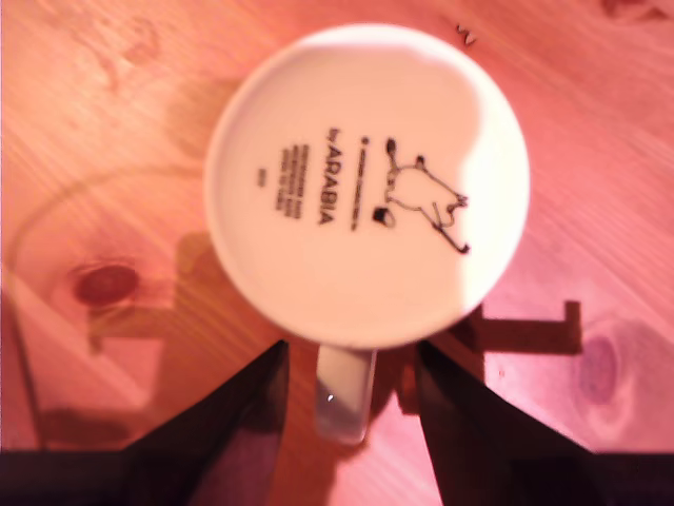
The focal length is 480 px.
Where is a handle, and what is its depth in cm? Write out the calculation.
Position in the image: (342, 401)
Edges: (316, 392), (371, 398)
Size in the image = sqrt((371 - 316)**2 + (398 - 392)**2) = 55 px
Actual size ~ 1.5 cm
Distance from the camera = focal length * actual size / size in the image = 480 * 1.5 / 55 = 13.1 cm
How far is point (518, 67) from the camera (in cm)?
18.0
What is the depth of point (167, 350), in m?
0.191
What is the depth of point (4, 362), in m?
0.197
